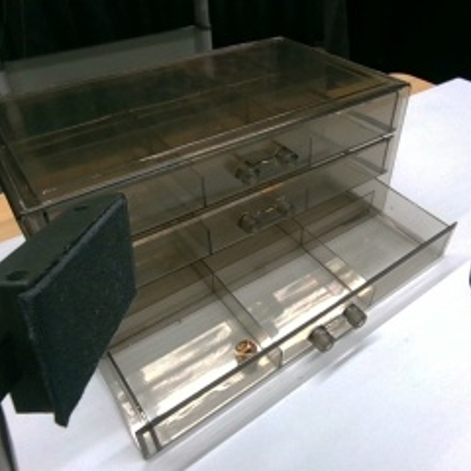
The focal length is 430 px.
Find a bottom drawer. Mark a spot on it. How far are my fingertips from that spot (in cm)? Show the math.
Where the fingertips would meet: at (310, 243), depth: about 11.2 cm
Bottom drawer: at (261, 303), depth: about 26.7 cm
Ahead = object depth - fingertip depth = 26.7 - 11.2 = 15.5 cm
Right of the fingertips: about -1.7 cm
Down from the fingertips: about 4.0 cm
Total distance = sqrt(ahead^2 + right^2 + down^2) = sqrt(15.5^2 + (-1.7)^2 + 4.0^2) = 16.1 cm
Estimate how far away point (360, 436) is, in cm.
20.6
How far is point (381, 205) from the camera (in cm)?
32.5
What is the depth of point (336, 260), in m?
0.295
